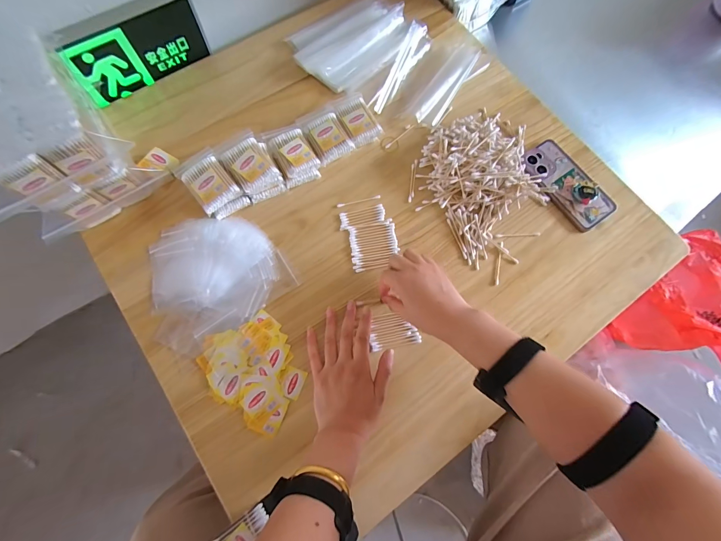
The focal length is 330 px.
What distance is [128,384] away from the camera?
94.1 centimetres

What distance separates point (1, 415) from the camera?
84.8cm

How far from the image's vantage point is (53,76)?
0.396m

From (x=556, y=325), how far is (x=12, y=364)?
1292 millimetres

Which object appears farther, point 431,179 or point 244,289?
point 431,179

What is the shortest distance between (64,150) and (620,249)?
0.780 meters

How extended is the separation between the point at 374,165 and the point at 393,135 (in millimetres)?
69

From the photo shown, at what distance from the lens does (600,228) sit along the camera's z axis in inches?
20.76

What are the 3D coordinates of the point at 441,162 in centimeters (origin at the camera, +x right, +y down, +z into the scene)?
(12.8, -17.0, 51.6)

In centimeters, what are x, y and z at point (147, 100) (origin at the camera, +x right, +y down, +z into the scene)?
(-37.8, -30.3, 58.1)

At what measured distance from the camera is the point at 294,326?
47.2 centimetres

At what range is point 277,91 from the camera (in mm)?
576

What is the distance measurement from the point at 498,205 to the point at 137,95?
647 mm

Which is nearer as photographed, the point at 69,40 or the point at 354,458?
the point at 354,458

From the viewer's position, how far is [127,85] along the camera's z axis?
21.65 inches

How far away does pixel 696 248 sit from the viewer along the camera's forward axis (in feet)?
2.609

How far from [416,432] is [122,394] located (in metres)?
0.909

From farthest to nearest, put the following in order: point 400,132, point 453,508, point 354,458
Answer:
point 453,508 > point 400,132 > point 354,458

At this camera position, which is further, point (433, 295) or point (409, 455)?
point (409, 455)

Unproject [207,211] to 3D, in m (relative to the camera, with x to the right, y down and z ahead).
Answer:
(-0.222, -0.086, 0.474)

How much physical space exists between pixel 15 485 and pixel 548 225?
1.341 meters

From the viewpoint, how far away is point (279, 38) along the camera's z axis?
23.38 inches

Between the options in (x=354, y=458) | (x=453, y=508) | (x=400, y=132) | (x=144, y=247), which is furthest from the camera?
(x=453, y=508)
